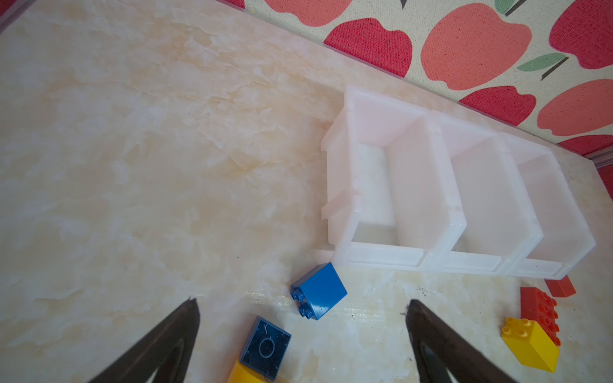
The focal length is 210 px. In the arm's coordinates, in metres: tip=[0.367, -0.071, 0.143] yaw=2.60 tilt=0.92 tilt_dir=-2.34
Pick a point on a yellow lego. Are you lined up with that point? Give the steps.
Yellow lego: at (526, 339)
Spot straight below the gripper: (260, 300)
Error right in the picture ≈ 0.321 m
Error up in the picture ≈ -0.046 m
Picture right, in the arm's axes = (cos(yaw), sin(yaw)) = (cos(2.60), sin(2.60)) = (-0.857, 0.516)
Picture up, in the arm's axes = (-sin(yaw), cos(yaw)) = (-0.516, -0.857)
Move = error right · picture right + error up · picture up = 0.321 · (-0.857, 0.516) + (-0.046) · (-0.516, -0.857) = (-0.251, 0.205) m
New position = tip + move = (0.367, -0.071) + (-0.251, 0.205) = (0.116, 0.134) m
Distance to move = √((-0.251)² + 0.205²) = 0.324 m
Lined up (within 0.02 m)? 0.324 ≥ 0.02, so no
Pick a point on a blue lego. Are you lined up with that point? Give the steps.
Blue lego: at (318, 290)
Spot straight below the gripper: (260, 300)
Error right in the picture ≈ 0.048 m
Error up in the picture ≈ 0.007 m
Picture right, in the arm's axes = (cos(yaw), sin(yaw)) = (cos(2.60), sin(2.60)) = (-0.857, 0.516)
Picture up, in the arm's axes = (-sin(yaw), cos(yaw)) = (-0.516, -0.857)
Move = error right · picture right + error up · picture up = 0.048 · (-0.857, 0.516) + 0.007 · (-0.516, -0.857) = (-0.045, 0.019) m
New position = tip + move = (0.367, -0.071) + (-0.045, 0.019) = (0.322, -0.052) m
Distance to move = √((-0.045)² + 0.019²) = 0.049 m
Lined up (within 0.02 m)? 0.049 ≥ 0.02, so no
